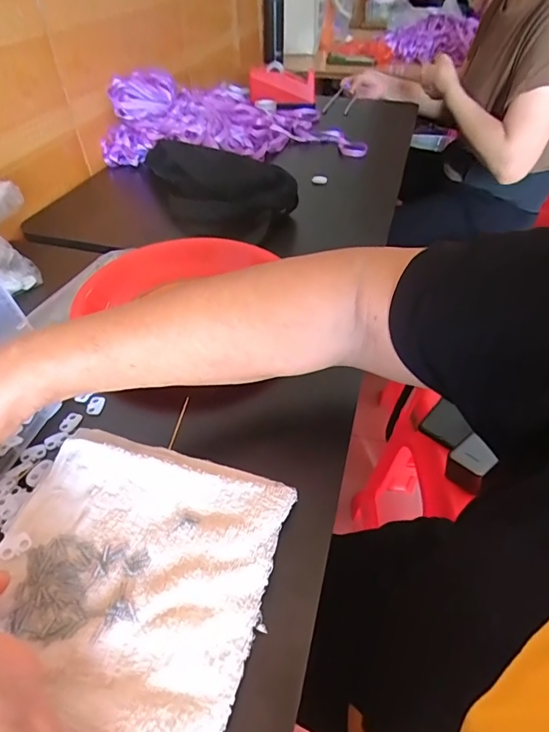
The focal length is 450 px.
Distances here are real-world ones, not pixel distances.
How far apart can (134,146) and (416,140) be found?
201.0cm

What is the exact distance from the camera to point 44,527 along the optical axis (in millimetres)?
292

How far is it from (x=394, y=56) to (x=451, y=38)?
0.199 meters

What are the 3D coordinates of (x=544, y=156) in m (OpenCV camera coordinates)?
(0.623, -0.483, 1.028)

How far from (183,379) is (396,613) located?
307 millimetres

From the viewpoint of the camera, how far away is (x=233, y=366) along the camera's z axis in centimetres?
30.0

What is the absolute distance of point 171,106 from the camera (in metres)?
0.742

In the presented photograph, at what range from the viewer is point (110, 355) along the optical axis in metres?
0.270

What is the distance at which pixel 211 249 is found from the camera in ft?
1.700

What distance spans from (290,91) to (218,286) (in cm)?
86.5

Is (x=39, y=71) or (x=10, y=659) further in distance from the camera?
(x=39, y=71)

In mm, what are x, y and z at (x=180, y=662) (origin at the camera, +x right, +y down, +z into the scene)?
(-49, 154, 231)

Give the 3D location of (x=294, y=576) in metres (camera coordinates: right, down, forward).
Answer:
(0.012, 0.133, 0.282)

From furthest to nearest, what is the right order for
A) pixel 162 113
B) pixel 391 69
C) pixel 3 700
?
1. pixel 391 69
2. pixel 162 113
3. pixel 3 700

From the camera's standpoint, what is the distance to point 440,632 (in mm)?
403

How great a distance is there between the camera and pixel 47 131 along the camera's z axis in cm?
63.2

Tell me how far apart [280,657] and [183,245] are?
41.1 cm

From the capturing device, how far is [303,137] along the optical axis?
829mm

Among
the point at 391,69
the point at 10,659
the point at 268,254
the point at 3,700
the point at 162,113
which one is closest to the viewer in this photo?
the point at 3,700

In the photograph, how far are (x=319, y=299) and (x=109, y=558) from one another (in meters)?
0.208

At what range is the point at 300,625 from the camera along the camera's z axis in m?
0.267

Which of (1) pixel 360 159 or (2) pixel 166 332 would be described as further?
(1) pixel 360 159

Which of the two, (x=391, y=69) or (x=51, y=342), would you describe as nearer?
(x=51, y=342)
